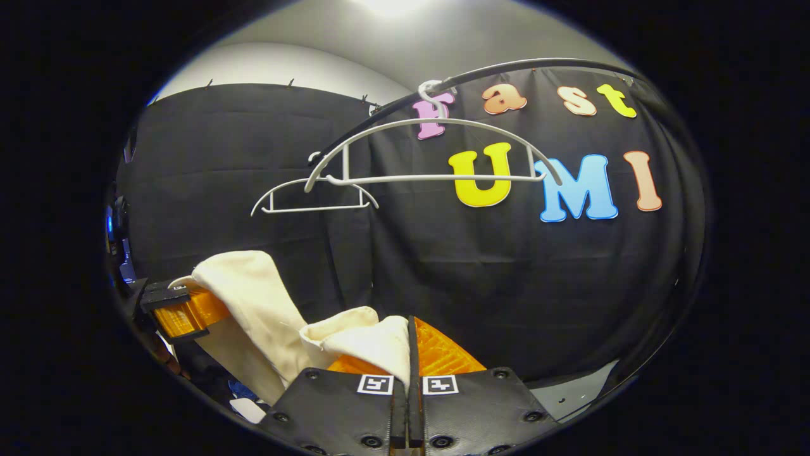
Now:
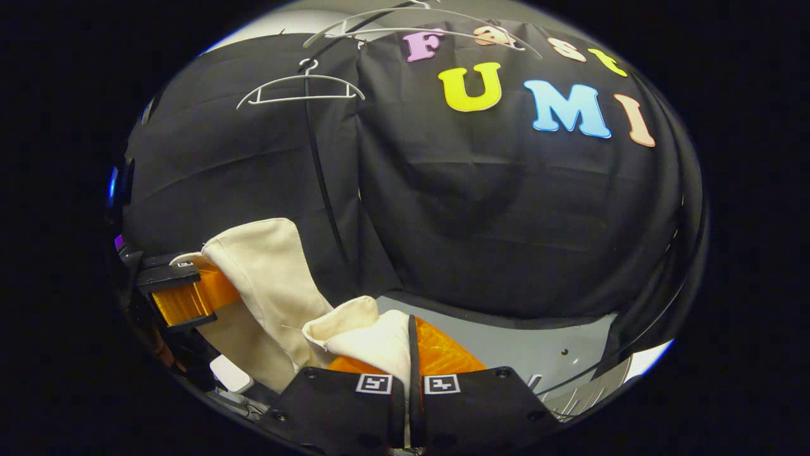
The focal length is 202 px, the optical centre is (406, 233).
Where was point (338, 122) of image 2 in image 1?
[351, 213]
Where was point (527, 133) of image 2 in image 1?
[534, 228]
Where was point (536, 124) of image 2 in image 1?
[544, 216]
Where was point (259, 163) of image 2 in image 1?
[276, 252]
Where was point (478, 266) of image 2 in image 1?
[484, 352]
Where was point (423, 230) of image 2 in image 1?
[432, 321]
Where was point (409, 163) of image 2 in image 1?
[420, 259]
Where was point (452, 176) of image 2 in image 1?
[460, 274]
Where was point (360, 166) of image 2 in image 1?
[373, 257]
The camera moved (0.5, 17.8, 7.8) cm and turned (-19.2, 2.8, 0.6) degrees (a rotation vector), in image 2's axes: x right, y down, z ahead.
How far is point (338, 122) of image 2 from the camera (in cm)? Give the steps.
Match in image 1: (351, 213)
Lens distortion: too large to triangulate
Depth by eye ≈ 87.1 cm
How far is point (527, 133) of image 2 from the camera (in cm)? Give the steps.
Match in image 1: (534, 228)
Lens distortion: too large to triangulate
Depth by eye ≈ 59.8 cm
